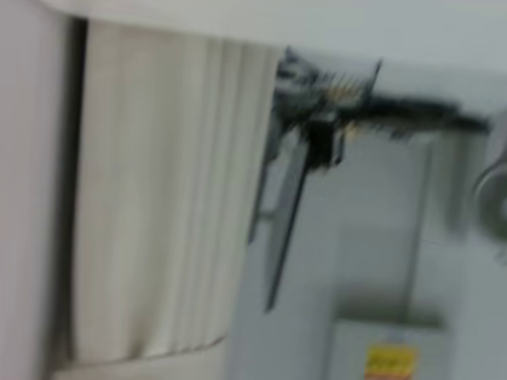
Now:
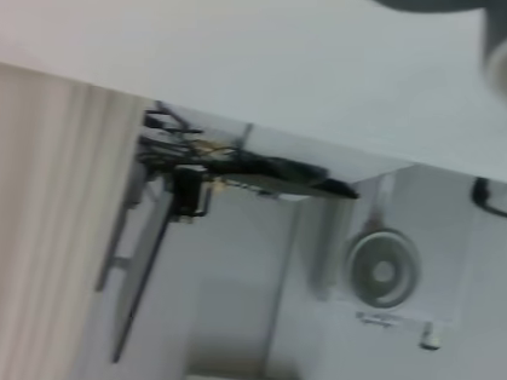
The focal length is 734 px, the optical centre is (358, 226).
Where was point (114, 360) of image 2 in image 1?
[268, 309]
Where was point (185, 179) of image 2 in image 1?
[319, 128]
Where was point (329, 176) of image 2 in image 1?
[461, 109]
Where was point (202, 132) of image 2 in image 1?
[332, 78]
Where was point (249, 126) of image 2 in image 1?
[378, 65]
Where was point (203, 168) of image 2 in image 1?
[335, 115]
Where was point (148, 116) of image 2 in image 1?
[280, 68]
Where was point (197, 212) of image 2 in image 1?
[333, 160]
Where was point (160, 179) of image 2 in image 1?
[295, 131]
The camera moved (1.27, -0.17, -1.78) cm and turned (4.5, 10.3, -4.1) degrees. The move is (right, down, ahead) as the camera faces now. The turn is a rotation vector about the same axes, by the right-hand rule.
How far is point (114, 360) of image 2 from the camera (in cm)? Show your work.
Same point in image 1: (268, 309)
Lens distortion: small
With the camera's turn undone = (268, 309) rotated by (-4.5, -10.3, 4.1) degrees = (119, 361)
Parallax in x = 119 - 114 = 5 px, too small to triangulate
Depth by eye ~ 151.6 cm
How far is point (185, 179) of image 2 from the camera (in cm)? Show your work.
Same point in image 1: (319, 128)
Lens distortion: small
With the camera's turn undone = (319, 128) rotated by (-4.5, -10.3, 4.1) degrees = (190, 177)
Parallax in x = 190 - 185 = 5 px, too small to triangulate
Depth by eye ~ 198.0 cm
